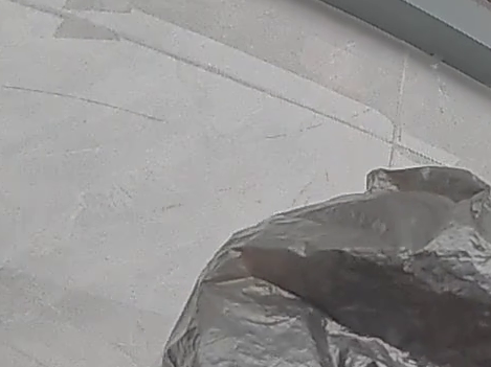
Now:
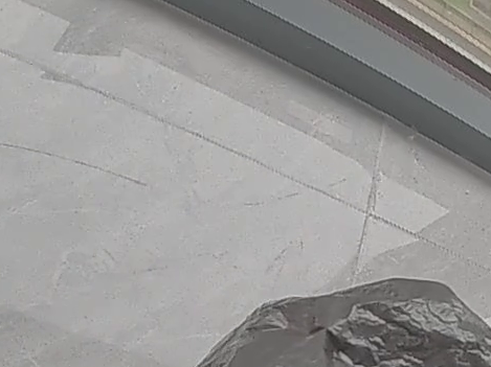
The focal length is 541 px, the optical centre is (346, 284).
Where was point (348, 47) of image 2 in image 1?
out of view
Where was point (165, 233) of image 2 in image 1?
[184, 169]
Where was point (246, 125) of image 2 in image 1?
[262, 57]
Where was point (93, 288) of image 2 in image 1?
[112, 228]
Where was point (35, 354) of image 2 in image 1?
[54, 300]
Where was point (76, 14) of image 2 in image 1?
out of view
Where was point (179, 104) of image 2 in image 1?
[191, 38]
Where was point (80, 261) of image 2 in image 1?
[96, 202]
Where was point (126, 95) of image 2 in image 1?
[135, 31]
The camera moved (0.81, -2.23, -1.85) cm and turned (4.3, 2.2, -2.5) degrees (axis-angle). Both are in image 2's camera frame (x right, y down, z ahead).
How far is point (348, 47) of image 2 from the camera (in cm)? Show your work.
In image 1: out of view, so can't triangulate
Depth ≈ 48.9 cm
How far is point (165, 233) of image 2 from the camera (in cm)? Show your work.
In image 1: (184, 169)
Lens distortion: too large to triangulate
Depth ≈ 40.5 cm
